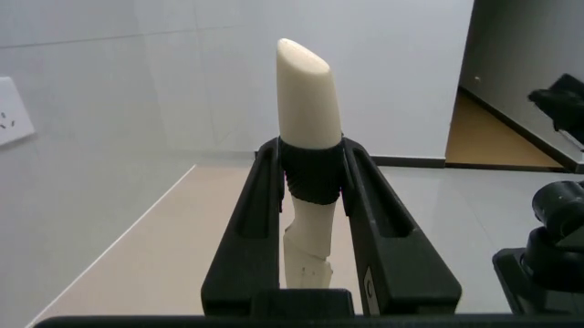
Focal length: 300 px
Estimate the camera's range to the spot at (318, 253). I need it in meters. 0.140 m.
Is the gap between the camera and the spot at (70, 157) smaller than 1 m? Yes.
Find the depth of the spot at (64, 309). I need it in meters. 0.522 m.
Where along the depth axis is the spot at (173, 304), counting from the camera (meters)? 0.518 m.
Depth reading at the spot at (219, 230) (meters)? 0.726 m.
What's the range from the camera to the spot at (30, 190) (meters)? 0.482 m.
